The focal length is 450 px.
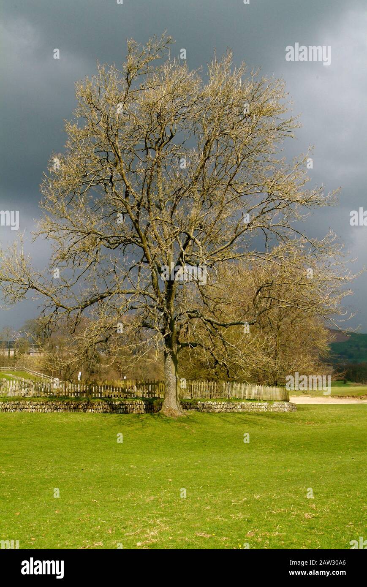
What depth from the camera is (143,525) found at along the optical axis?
750 centimetres

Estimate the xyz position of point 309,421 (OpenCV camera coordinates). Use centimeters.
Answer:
(802, 817, 2850)

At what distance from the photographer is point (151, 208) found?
76.2 feet

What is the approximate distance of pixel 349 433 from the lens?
23.0 m

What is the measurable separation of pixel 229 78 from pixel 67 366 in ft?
53.7

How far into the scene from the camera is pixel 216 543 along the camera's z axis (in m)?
6.52

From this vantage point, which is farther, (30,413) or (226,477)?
(30,413)

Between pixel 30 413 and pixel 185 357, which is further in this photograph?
pixel 185 357

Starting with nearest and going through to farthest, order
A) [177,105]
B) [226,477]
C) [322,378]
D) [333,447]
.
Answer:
[226,477]
[333,447]
[177,105]
[322,378]

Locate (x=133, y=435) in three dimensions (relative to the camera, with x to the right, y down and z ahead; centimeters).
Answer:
(-224, 637, 2006)

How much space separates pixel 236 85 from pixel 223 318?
12.7 meters

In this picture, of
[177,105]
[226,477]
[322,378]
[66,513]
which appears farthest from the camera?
[322,378]

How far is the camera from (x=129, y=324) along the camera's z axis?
21.0m

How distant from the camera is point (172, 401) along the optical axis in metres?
23.5

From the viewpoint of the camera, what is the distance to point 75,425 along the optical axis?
2161 centimetres

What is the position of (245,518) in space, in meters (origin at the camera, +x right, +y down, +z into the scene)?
(1.08, 3.93, 7.82)

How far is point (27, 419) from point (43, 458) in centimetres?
872

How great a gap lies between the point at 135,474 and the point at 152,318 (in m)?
8.98

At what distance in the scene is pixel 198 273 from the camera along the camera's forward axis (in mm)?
21000

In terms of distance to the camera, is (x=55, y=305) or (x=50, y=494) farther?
(x=55, y=305)

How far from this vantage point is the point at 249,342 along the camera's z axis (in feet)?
81.9

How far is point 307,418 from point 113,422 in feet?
46.0

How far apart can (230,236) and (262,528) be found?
1694 cm
